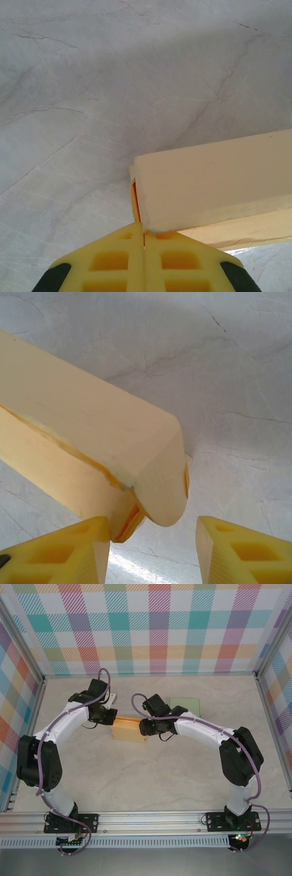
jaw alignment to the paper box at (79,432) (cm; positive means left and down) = [2.4, -4.0]
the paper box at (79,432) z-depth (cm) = 7.7
